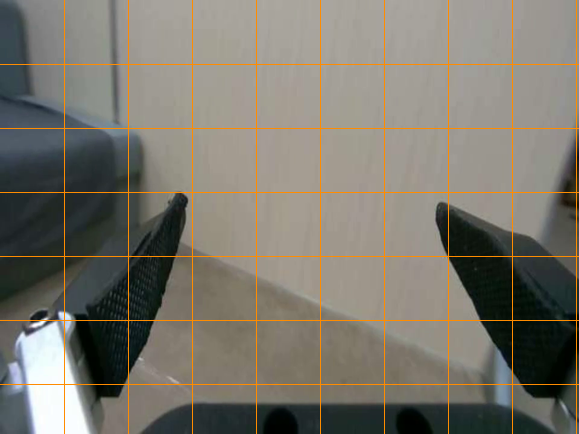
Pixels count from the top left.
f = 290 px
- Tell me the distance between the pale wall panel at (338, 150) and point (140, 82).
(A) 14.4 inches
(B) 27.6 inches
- B
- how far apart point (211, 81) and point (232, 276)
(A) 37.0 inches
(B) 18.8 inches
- B
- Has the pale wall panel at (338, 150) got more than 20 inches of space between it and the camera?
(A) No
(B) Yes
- B
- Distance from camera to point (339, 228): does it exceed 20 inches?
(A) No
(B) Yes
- B
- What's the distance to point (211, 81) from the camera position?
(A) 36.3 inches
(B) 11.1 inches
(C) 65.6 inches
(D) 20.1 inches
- A
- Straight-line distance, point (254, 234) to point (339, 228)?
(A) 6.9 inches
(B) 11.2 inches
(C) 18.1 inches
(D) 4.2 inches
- B
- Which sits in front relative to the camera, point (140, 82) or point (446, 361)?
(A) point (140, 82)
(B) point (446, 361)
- B
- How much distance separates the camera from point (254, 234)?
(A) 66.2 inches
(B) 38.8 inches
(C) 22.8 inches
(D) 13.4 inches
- B
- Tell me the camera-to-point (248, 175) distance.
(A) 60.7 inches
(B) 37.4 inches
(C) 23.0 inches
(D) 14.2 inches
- B
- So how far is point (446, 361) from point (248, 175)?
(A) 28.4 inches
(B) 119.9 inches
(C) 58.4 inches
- A
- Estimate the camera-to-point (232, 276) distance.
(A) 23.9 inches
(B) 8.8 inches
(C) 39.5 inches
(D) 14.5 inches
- C
